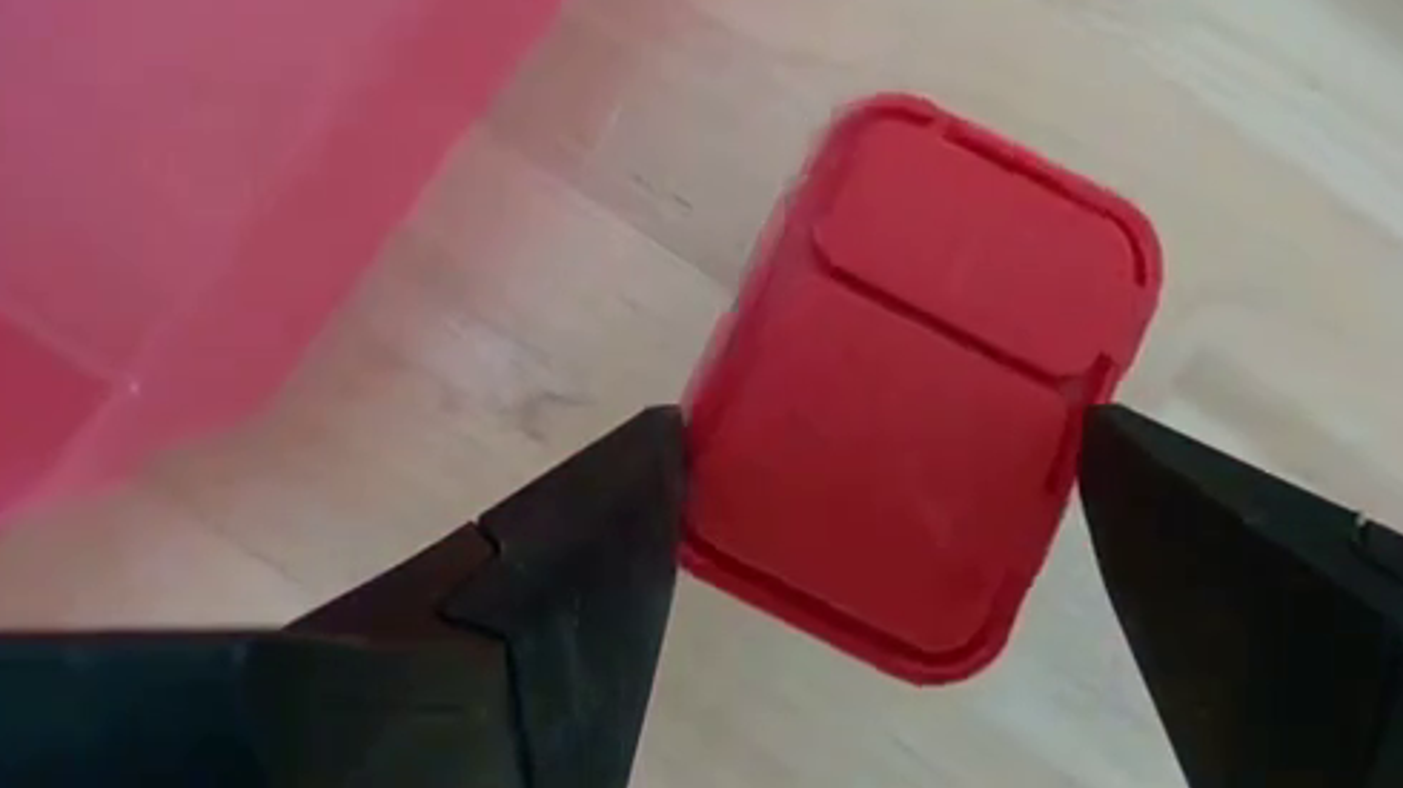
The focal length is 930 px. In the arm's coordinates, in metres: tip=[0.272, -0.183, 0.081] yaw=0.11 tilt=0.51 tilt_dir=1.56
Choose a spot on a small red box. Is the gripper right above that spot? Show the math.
Small red box: at (914, 428)
Spot straight below the gripper: (879, 438)
Gap right in the image ~ 0.004 m
Gap up in the image ~ 0.001 m
Image right, in the arm's axes = (cos(yaw), sin(yaw)) = (cos(0.11), sin(0.11)) = (0.994, 0.110)
Image up, in the arm's axes = (-sin(yaw), cos(yaw)) = (-0.110, 0.994)
Move = gap right * image right + gap up * image up = 0.004 * (0.994, 0.110) + 0.001 * (-0.110, 0.994) = (0.004, 0.001) m
Goal = tip + move = (0.272, -0.183) + (0.004, 0.001) = (0.276, -0.182) m
Distance to move = sqrt(0.004**2 + 0.001**2) = 0.004 m
Lined up (within 0.02 m)? 0.004 < 0.02, so yes
